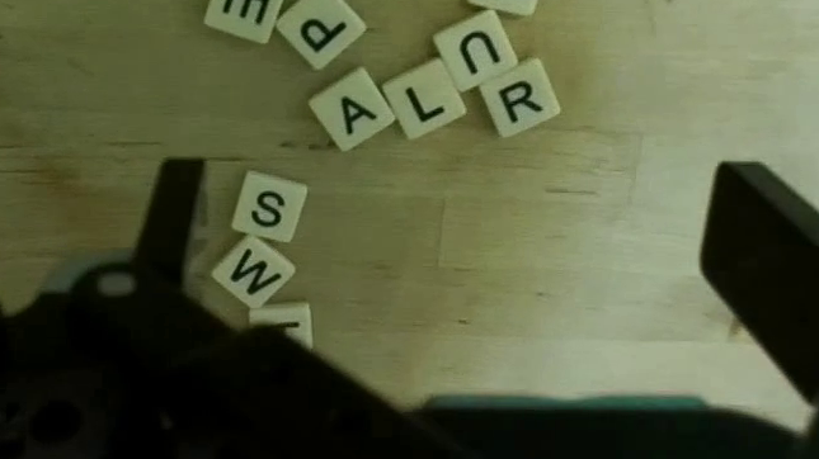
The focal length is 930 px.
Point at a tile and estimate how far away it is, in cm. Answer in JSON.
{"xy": [426, 99], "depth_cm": 26.4}
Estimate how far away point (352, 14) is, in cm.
25.7
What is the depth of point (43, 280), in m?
0.28
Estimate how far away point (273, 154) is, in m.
0.27
